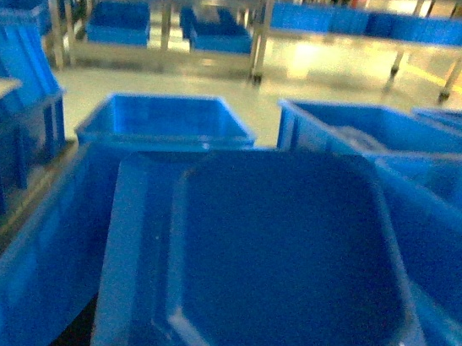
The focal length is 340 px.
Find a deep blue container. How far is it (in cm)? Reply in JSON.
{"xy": [181, 126], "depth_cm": 97.6}
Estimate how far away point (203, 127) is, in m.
0.98
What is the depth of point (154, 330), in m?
0.12
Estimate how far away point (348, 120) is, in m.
1.02
